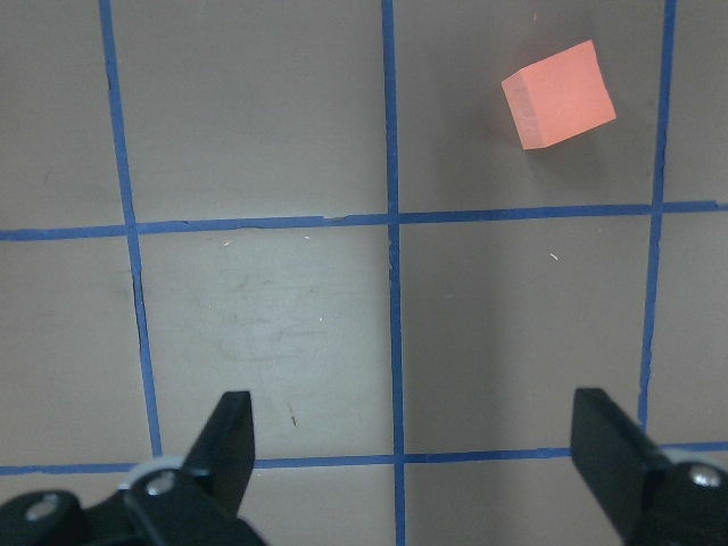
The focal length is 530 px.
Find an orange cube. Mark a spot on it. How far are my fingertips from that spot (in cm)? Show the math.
Where the fingertips would meet: at (411, 400), depth: about 15.9 cm
Orange cube: at (557, 97), depth: about 41.1 cm
Ahead = object depth - fingertip depth = 41.1 - 15.9 = 25.2 cm
Right of the fingertips: about 13.1 cm
Down from the fingertips: about -17.3 cm
Distance = sqrt(ahead^2 + right^2 + down^2) = sqrt(25.2^2 + 13.1^2 + (-17.3)^2) = 33.3 cm
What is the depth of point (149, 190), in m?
0.482
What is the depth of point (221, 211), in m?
0.486
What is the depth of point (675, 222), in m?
0.489
